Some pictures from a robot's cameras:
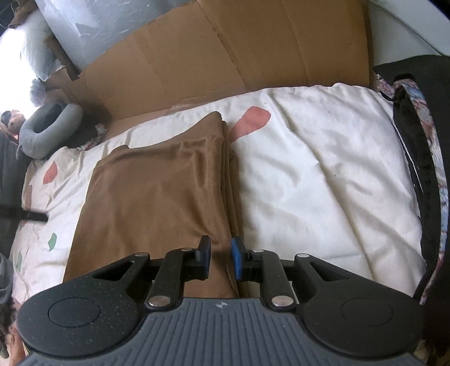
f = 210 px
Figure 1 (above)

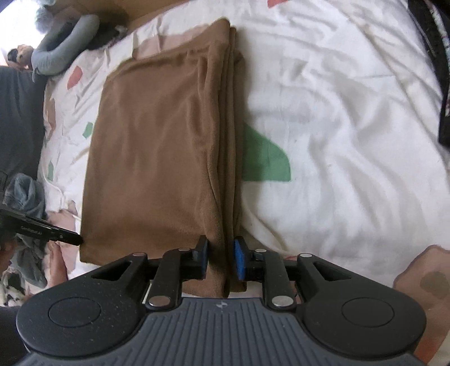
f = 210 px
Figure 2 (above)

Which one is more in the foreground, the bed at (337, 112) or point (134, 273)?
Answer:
point (134, 273)
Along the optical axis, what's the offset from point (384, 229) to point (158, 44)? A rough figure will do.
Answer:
around 0.18 m
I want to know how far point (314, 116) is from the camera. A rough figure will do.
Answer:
around 0.18 m
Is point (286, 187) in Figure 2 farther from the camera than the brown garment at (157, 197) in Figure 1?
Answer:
no
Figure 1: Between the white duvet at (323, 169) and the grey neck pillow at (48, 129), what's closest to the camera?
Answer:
the white duvet
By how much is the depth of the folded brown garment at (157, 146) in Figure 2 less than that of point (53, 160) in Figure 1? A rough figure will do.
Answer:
0.25 m
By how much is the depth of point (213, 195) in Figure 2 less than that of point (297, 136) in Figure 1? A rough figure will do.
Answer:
0.08 m
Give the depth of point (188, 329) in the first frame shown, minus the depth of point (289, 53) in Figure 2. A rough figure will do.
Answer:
-0.15 m
